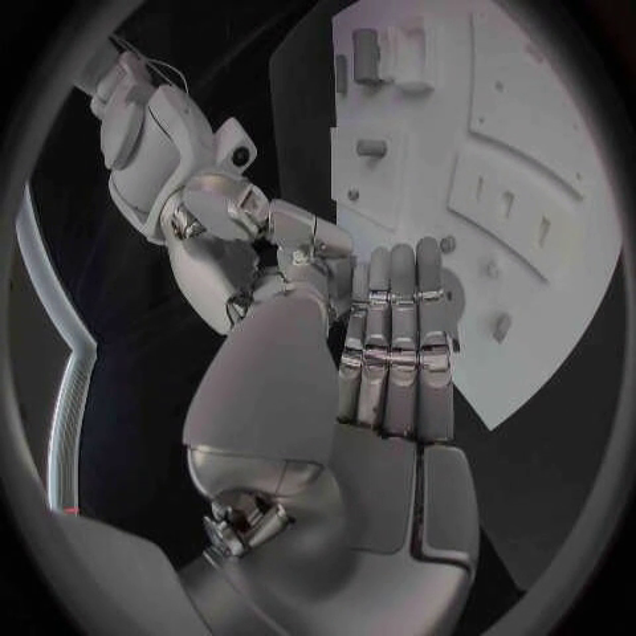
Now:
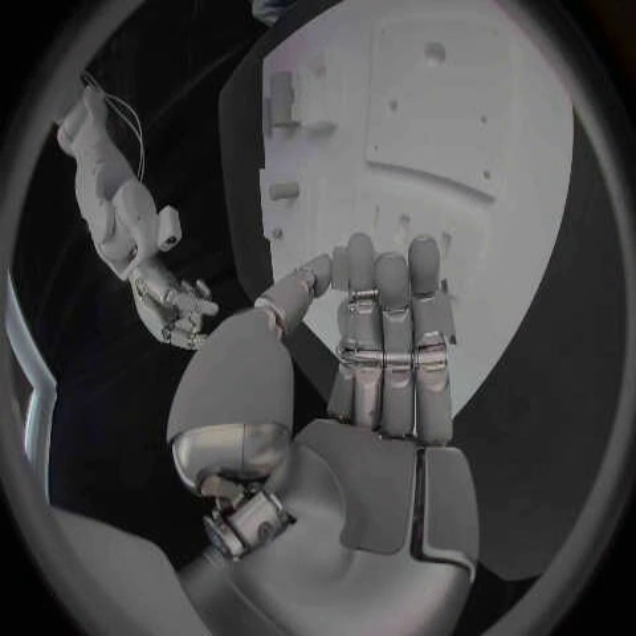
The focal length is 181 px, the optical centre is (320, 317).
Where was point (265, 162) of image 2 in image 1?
[337, 121]
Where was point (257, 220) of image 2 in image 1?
[325, 181]
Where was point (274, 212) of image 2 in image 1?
[351, 172]
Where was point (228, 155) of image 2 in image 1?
[285, 117]
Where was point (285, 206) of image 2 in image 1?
[366, 165]
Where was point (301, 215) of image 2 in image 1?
[387, 176]
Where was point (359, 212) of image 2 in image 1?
[459, 181]
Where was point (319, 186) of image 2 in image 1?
[411, 148]
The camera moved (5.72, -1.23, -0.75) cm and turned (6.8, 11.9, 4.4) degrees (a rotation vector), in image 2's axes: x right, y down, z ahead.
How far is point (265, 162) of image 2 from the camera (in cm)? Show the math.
In image 1: (337, 121)
Lens distortion: too large to triangulate
Estimated depth ≈ 27.2 cm
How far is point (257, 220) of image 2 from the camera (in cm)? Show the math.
In image 1: (325, 181)
Lens distortion: too large to triangulate
Estimated depth ≈ 38.9 cm
